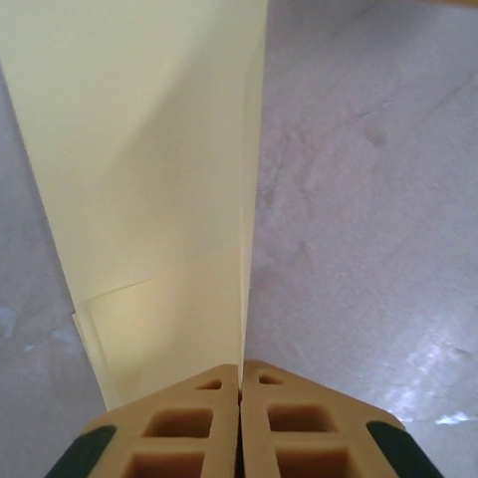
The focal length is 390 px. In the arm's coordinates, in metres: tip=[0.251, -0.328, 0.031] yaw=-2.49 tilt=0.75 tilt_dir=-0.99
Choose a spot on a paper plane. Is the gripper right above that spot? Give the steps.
Paper plane: pixel (159, 199)
Spot straight below the gripper: (234, 375)
Offset right in the image ≈ -0.022 m
Offset up in the image ≈ 0.050 m
Image right, in the arm's axes = (cos(yaw), sin(yaw)) = (cos(-2.49), sin(-2.49)) = (-0.795, -0.606)
Image up, in the arm's axes = (-sin(yaw), cos(yaw)) = (0.606, -0.795)
Move = offset right × image right + offset up × image up = -0.022 × (-0.795, -0.606) + 0.050 × (0.606, -0.795) = (0.048, -0.026) m
Goal = tip + move = (0.251, -0.328) + (0.048, -0.026) = (0.299, -0.354) m
Length of the move = √(0.048² + (-0.026)²) = 0.055 m
Lined up (within 0.02 m)? 0.055 ≥ 0.02, so no
